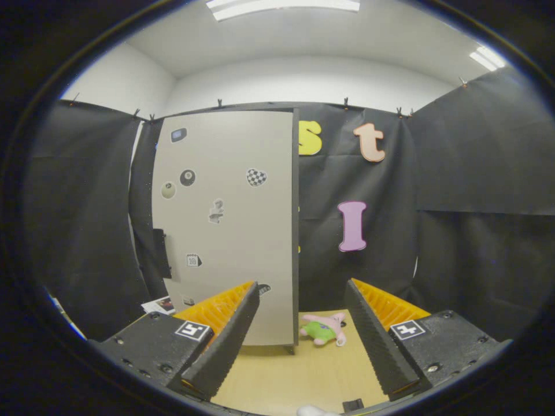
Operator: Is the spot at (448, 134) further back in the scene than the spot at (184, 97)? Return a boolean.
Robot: False
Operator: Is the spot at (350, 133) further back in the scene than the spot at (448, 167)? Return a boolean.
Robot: True
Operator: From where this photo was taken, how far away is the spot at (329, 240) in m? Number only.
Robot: 0.969
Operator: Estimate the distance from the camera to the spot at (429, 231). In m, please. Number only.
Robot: 0.797
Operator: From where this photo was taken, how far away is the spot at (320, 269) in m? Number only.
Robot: 0.968
